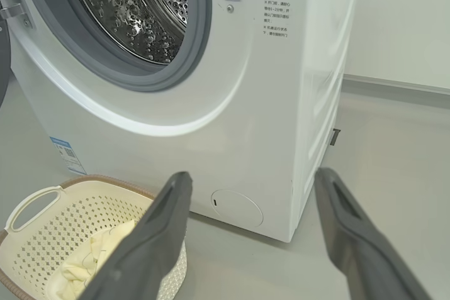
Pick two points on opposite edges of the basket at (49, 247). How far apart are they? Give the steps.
True span ≈ 22.5 cm
Edge pixels: (14, 293), (106, 176)
Span in pixels = √((106 − 14)² + (293 − 176)²) = 149 px
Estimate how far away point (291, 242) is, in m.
0.622
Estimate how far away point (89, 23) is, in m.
0.524
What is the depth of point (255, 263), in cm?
59.0
